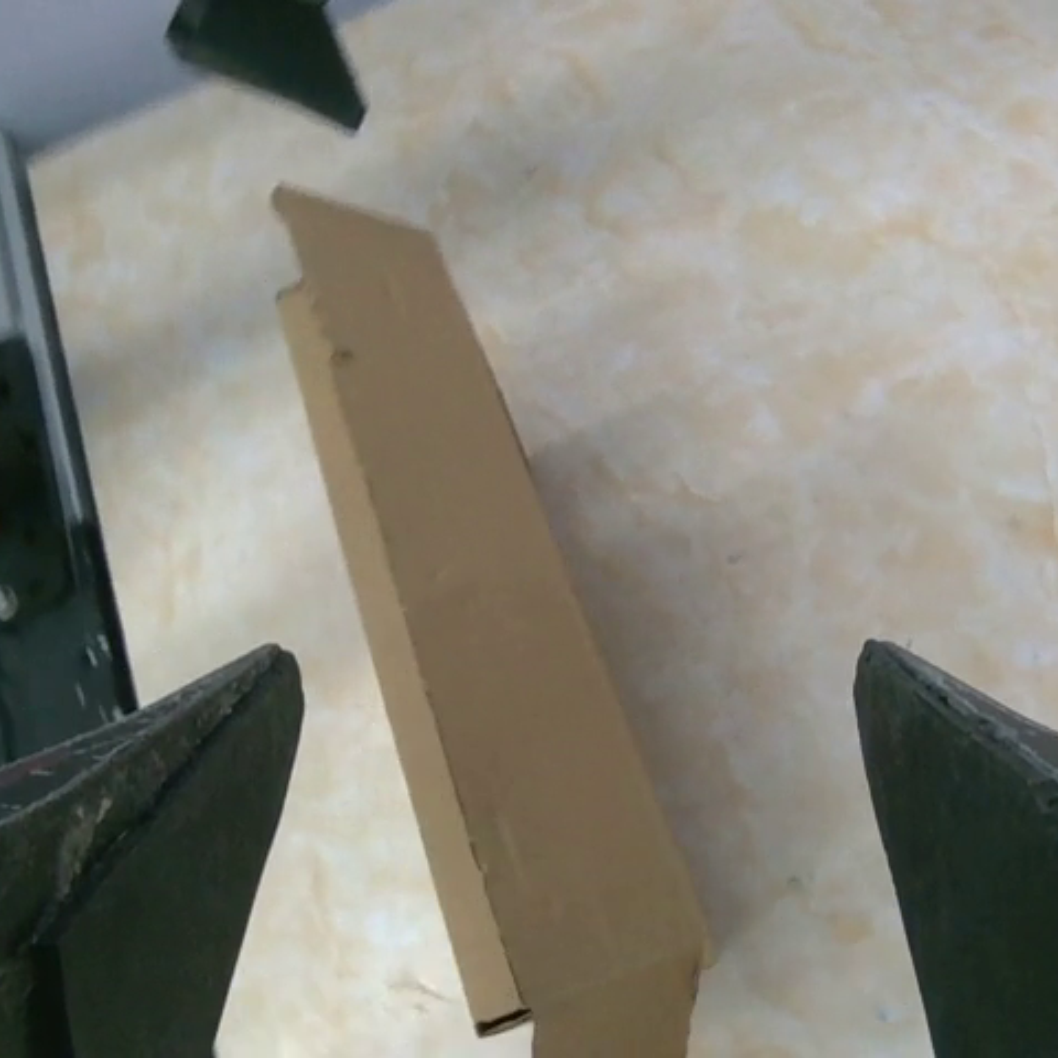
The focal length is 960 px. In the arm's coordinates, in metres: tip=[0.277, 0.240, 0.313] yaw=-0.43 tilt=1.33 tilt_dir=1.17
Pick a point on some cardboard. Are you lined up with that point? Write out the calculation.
Cardboard: at (552, 854)
Going straight down, the gripper lands at: (643, 802)
Gap right in the picture ≈ -0.019 m
Gap up in the picture ≈ -0.015 m
Picture right, in the arm's axes = (cos(yaw), sin(yaw)) = (cos(-0.43), sin(-0.43)) = (0.909, -0.417)
Picture up, in the arm's axes = (-sin(yaw), cos(yaw)) = (0.417, 0.909)
Move = gap right × picture right + gap up × picture up = -0.019 × (0.909, -0.417) + (-0.015) × (0.417, 0.909) = (-0.024, -0.006) m
New position = tip + move = (0.277, 0.240) + (-0.024, -0.006) = (0.253, 0.234) m
Distance to move = √((-0.024)² + (-0.006)²) = 0.025 m
Lined up (within 0.02 m)? 0.025 ≥ 0.02, so no
